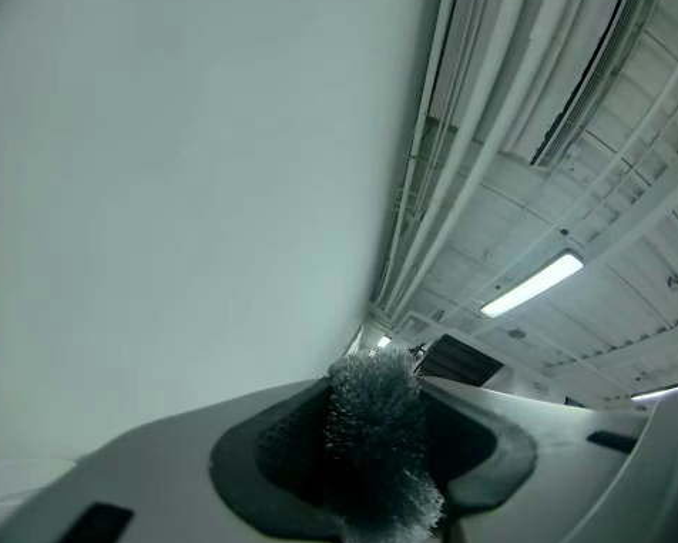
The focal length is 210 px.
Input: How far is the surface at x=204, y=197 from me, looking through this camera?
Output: 396 mm
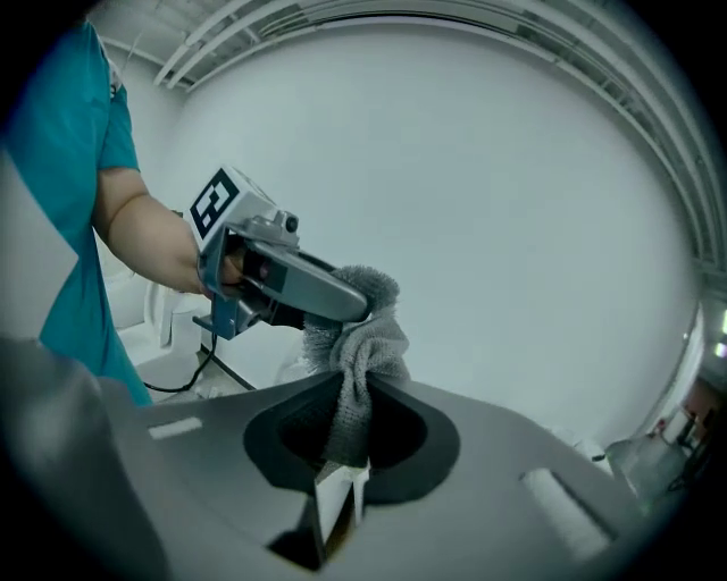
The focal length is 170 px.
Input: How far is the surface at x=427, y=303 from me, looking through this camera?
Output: 596 mm
